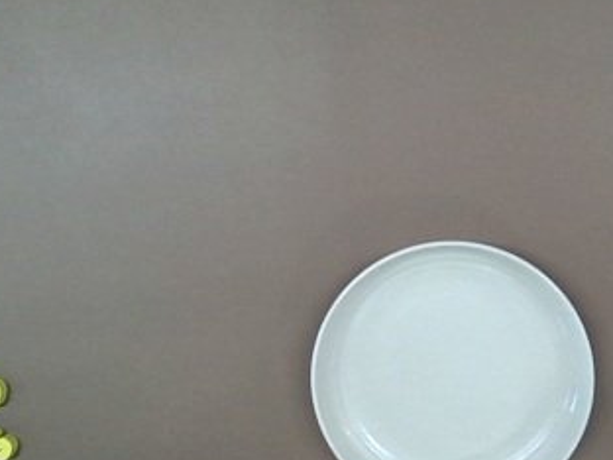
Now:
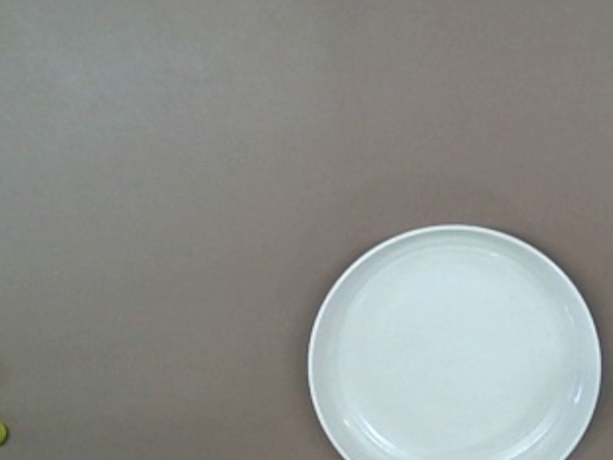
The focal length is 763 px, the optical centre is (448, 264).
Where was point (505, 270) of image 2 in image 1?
[501, 285]
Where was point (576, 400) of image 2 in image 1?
[571, 410]
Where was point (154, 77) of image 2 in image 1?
[164, 102]
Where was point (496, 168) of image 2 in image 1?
[491, 186]
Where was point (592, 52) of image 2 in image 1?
[582, 75]
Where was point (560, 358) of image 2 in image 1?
[555, 370]
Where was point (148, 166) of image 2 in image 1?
[158, 186]
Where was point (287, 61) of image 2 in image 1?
[291, 86]
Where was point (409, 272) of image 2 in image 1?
[408, 287]
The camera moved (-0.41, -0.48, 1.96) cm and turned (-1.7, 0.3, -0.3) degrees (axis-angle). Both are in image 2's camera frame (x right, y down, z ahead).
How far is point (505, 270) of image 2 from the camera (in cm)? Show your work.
Match in image 1: (501, 285)
Lens distortion: small
Without the rotation = (501, 285) rotated by (1.7, -0.3, 0.3) degrees = (497, 263)
Parallax in x = 497 - 505 = -8 px, too small to triangulate
Estimated depth ≈ 51.8 cm
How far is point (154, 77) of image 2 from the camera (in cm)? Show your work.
Match in image 1: (164, 102)
Lens distortion: small
Without the rotation = (164, 102) rotated by (1.7, -0.3, 0.3) degrees = (158, 76)
Parallax in x = 158 - 154 = 4 px, too small to triangulate
Estimated depth ≈ 50.9 cm
